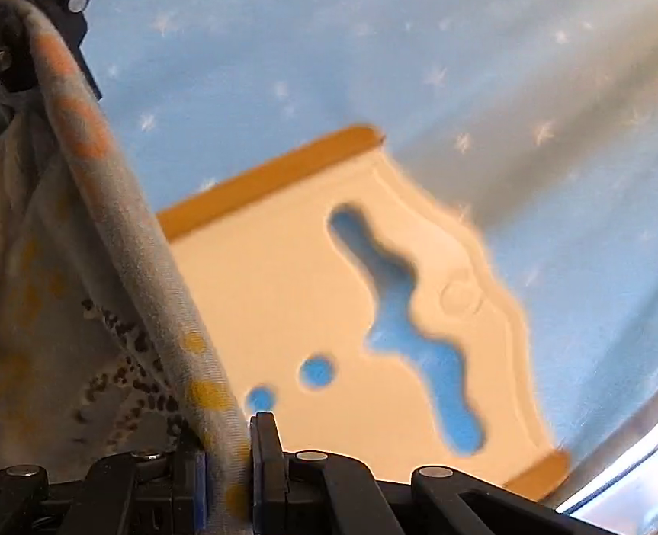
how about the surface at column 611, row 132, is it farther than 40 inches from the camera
No
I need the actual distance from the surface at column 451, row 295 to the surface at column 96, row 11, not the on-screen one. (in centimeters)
41.5 centimeters
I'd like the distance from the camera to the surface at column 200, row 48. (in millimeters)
488 millimeters
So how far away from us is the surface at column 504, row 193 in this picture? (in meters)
0.471 meters
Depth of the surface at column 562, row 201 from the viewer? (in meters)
0.469 meters
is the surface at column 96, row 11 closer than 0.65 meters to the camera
Yes
